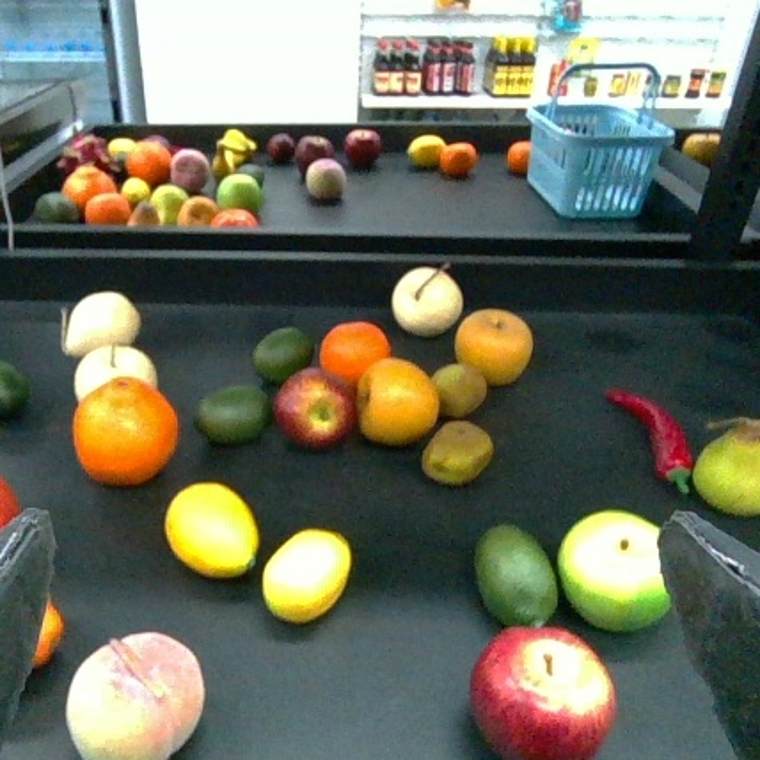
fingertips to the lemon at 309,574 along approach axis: 298 mm
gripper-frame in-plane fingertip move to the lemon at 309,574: 3 mm to the right; 310 mm down
